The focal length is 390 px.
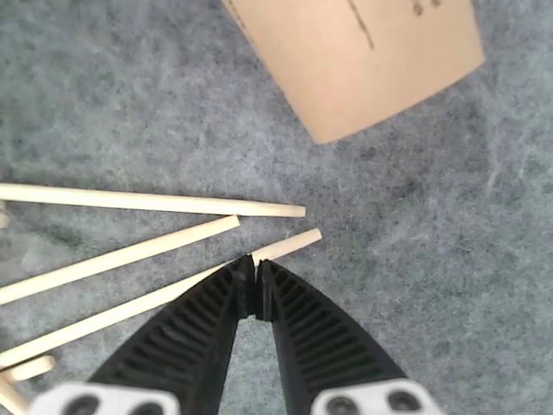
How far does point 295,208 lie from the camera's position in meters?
0.142

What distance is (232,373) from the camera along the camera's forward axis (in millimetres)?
147

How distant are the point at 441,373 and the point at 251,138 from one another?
0.377 feet

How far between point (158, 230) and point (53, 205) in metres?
0.038

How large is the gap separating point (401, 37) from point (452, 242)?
0.086 m

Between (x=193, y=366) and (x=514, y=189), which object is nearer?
(x=193, y=366)

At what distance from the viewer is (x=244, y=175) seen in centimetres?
14.3

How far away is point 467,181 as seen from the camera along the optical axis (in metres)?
0.145

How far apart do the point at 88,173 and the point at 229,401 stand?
99 mm

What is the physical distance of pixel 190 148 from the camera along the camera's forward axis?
0.142 meters

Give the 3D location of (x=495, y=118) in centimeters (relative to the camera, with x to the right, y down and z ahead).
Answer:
(7.7, -3.3, 14.4)

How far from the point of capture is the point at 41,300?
0.467 ft

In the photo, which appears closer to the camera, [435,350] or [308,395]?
[308,395]

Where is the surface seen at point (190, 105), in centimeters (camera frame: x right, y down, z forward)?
(-3.4, -3.7, 14.0)

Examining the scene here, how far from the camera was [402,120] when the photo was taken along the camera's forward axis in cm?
14.4

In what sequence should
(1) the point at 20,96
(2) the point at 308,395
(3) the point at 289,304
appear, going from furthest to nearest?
(1) the point at 20,96
(3) the point at 289,304
(2) the point at 308,395

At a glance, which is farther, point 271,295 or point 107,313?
point 107,313

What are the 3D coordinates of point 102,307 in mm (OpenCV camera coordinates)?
(-67, 36, 143)

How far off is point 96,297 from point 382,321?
0.348 ft

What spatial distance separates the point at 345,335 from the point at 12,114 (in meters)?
0.135

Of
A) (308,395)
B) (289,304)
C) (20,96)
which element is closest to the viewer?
(308,395)

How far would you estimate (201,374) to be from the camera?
8.3 cm

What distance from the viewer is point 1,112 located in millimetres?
137
